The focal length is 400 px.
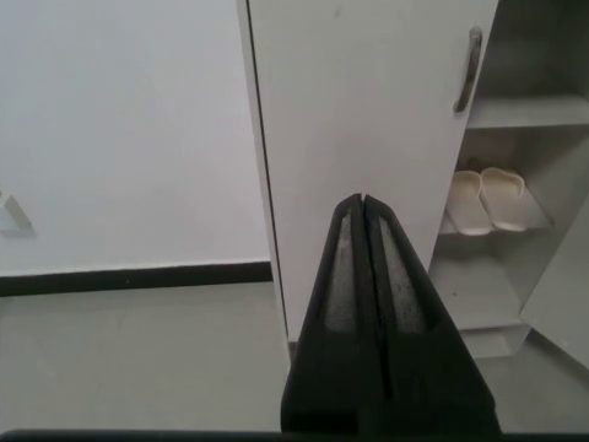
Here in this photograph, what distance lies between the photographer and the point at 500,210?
0.658m

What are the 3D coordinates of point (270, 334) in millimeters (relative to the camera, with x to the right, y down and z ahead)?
(-52, 254, 900)

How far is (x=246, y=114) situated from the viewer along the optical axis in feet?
2.331

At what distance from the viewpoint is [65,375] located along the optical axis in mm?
869

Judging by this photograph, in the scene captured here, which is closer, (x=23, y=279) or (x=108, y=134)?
(x=108, y=134)

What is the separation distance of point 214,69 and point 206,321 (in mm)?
553

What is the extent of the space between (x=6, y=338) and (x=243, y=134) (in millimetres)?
722

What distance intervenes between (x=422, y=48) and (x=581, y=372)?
80.6 cm

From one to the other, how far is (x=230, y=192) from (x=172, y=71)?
0.828 feet

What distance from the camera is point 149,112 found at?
0.709 meters

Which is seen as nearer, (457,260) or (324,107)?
(324,107)

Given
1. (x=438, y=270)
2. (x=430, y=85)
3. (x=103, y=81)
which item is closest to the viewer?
(x=430, y=85)

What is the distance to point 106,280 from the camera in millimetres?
979

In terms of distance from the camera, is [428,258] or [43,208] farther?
[43,208]

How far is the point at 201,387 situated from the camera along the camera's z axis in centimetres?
82.7

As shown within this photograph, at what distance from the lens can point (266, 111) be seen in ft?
1.342

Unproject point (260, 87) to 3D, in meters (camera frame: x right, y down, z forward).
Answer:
(-0.032, -0.129, 0.392)

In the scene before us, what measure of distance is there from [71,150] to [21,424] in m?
0.520

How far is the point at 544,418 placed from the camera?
0.735 meters

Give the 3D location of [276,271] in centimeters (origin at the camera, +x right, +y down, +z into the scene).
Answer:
(-2.4, 7.2, 57.2)

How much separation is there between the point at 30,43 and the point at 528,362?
108.2 cm

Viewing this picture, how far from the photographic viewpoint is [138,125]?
725 millimetres

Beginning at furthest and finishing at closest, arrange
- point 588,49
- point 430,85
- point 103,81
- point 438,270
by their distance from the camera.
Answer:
point 438,270, point 103,81, point 588,49, point 430,85
